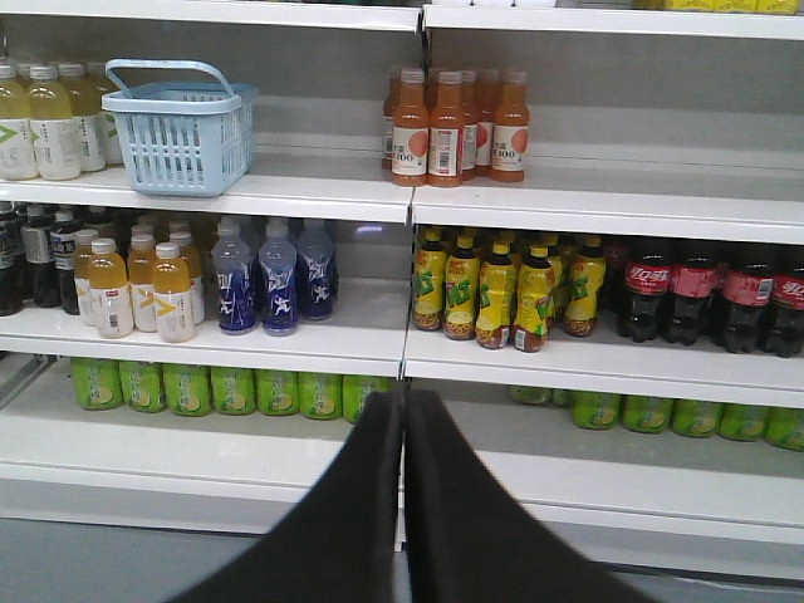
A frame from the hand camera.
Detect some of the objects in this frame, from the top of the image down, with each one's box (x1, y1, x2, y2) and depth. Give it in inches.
- light blue plastic basket: [102, 59, 258, 197]; 38.4 in
- orange juice bottle: [392, 68, 428, 186]; 43.5 in
- orange juice bottle: [491, 70, 530, 182]; 45.3 in
- orange juice bottle: [427, 72, 465, 187]; 43.0 in
- blue bottle: [259, 219, 298, 335]; 45.9 in
- blue bottle: [296, 219, 335, 320]; 49.1 in
- blue bottle: [212, 222, 256, 334]; 45.8 in
- yellow bottle: [153, 242, 195, 343]; 44.5 in
- green can: [70, 358, 123, 411]; 53.8 in
- green can: [119, 361, 166, 413]; 53.3 in
- green can: [163, 363, 212, 417]; 53.3 in
- green can: [211, 367, 256, 416]; 53.4 in
- green can: [255, 369, 299, 416]; 53.7 in
- green can: [299, 372, 343, 420]; 53.1 in
- green can: [569, 391, 622, 430]; 53.6 in
- green can: [622, 394, 673, 433]; 52.7 in
- green can: [672, 399, 724, 437]; 52.3 in
- green can: [719, 403, 770, 441]; 52.0 in

